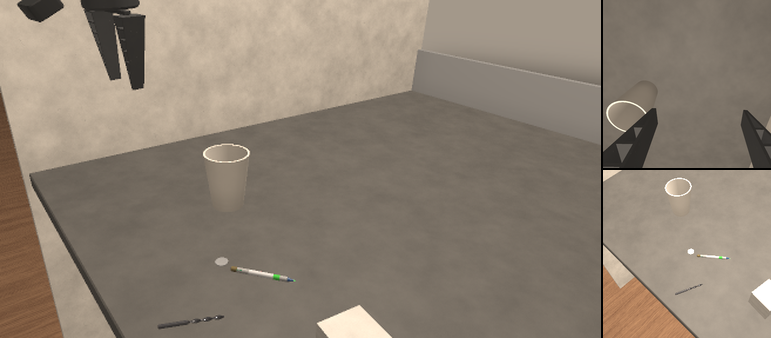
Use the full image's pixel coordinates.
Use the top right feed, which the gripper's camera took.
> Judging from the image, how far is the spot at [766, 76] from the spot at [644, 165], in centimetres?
approximately 47.4 cm
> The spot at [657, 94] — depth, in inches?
approximately 14.3 in
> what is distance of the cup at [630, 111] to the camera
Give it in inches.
approximately 13.3 in
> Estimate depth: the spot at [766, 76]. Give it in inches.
approximately 12.5 in
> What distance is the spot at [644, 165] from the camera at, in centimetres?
approximately 52.1 cm
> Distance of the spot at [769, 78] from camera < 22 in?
yes
